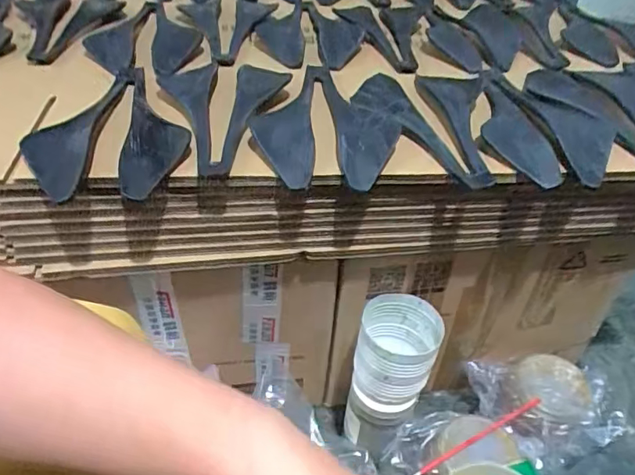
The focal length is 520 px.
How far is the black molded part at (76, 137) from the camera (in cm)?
49.0
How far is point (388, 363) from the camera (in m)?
0.60
